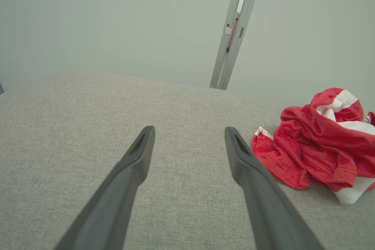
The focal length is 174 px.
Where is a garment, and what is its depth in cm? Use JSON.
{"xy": [327, 146], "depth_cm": 20.8}
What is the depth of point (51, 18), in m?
0.64
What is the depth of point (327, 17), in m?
0.62
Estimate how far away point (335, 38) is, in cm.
66.2
